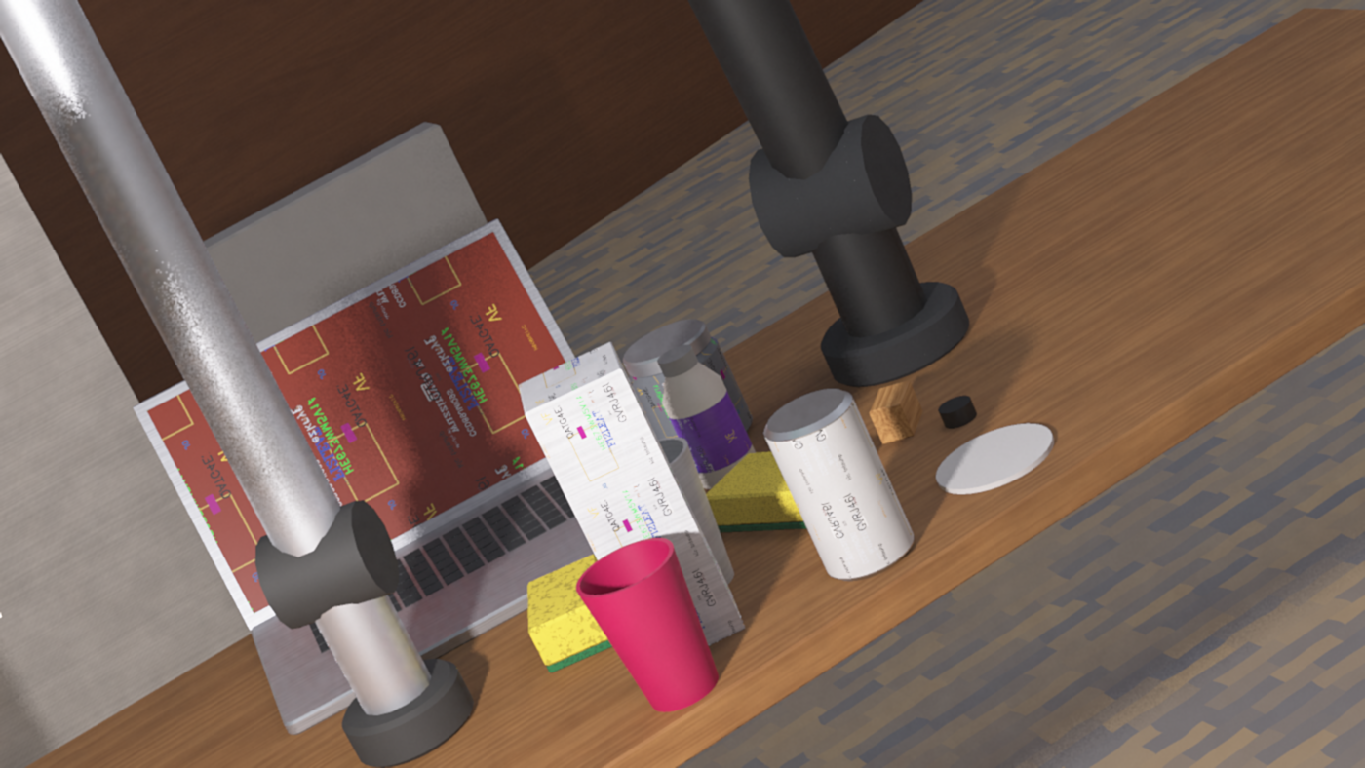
Prompt: How far from the camera would you say the cup at pixel (651, 622) is? Give it in m. Number only.
Response: 1.59

Prompt: Determine the distance from the bottle at pixel (703, 414) to the cup at pixel (651, 622). Give it in m. Number only.
Response: 0.35

Prompt: Is the gap between the camera and the box at pixel (622, 475) smaller than 1 m?
Response: no

Prompt: Camera-to-sponge at pixel (563, 618) range? Give it in m. Number only.
Response: 1.74

Prompt: What distance is the point at (933, 285) from the camera at? Give it in m. Number only.
Response: 2.05

Prompt: is the camera less than 4 m away from the bottle at pixel (703, 414)
Response: yes

Prompt: Could you tell me how far apart the point at (933, 285) and the sponge at pixel (563, 618) really are? Give it in m. Number only.
Response: 0.49

Prompt: What's the range from the camera to the point at (567, 109)? Give it in m. Number only.
Response: 5.19

